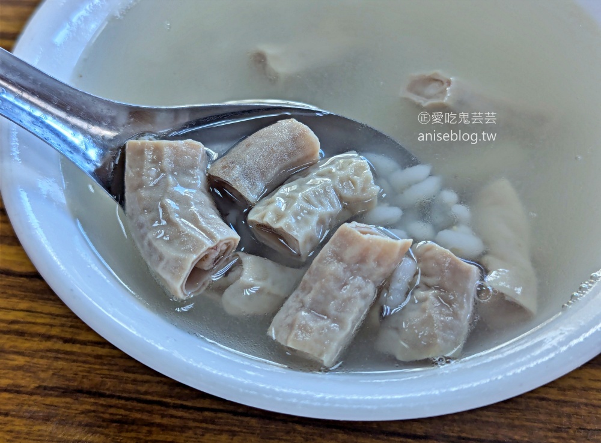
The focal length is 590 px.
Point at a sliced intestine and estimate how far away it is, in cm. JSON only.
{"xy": [336, 292], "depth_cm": 11.2}
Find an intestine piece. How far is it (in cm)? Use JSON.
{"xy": [174, 214], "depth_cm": 11.6}
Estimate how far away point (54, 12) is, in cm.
13.5
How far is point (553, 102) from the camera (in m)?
0.15
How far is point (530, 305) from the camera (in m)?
0.12
